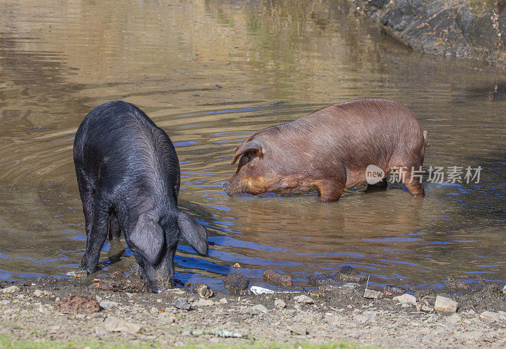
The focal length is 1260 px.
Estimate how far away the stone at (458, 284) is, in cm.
1192.2
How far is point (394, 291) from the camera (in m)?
11.70
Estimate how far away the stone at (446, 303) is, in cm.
1077.3
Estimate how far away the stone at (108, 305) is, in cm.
1046.1
